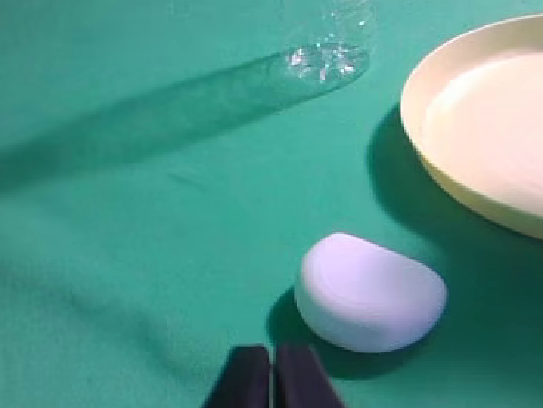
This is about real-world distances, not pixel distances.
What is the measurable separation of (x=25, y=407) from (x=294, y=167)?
0.578ft

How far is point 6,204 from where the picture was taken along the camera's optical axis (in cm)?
39.9

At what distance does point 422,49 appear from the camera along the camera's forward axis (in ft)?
1.487

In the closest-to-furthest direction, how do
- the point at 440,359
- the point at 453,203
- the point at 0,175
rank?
the point at 440,359, the point at 453,203, the point at 0,175

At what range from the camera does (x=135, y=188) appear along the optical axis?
39.3cm

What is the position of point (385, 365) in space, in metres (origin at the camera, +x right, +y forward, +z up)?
(0.045, 0.284, -0.063)

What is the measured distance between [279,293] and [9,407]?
0.122 meters

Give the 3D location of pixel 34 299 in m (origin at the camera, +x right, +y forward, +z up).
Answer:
(-0.112, 0.343, -0.045)

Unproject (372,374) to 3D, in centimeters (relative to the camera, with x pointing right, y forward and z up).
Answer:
(3.9, 28.2, -6.6)

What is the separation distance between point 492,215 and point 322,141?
0.108m

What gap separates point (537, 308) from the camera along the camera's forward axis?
0.294 metres

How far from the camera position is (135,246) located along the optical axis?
35.9 centimetres

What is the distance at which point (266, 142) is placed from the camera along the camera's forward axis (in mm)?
406

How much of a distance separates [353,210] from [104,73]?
22.6 centimetres

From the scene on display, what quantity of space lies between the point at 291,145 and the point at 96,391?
17.1 cm

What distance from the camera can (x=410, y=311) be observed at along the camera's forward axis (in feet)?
0.894

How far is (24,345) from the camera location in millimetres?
324

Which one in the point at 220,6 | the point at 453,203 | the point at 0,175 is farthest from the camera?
the point at 220,6

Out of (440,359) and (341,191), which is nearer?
(440,359)

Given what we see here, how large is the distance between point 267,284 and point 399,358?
0.229ft

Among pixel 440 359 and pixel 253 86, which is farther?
pixel 253 86

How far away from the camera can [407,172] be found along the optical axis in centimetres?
36.8

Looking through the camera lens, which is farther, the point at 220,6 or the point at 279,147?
the point at 220,6
